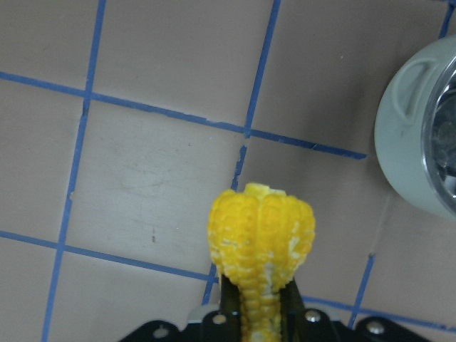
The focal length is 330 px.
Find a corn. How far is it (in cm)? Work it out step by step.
Position in the image: (260, 228)
Opposite edges: (210, 248), (292, 276)
Span in pixels = √((292 − 210)² + (276 − 248)²) = 87 px
Actual span ≈ 3.8 cm
Distance from the camera = focal length × actual span ÷ span in pixels = 330 × 3.8 ÷ 87 = 14.4 cm
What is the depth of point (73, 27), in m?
0.46
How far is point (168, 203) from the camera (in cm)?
50.4
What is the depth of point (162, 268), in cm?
51.9
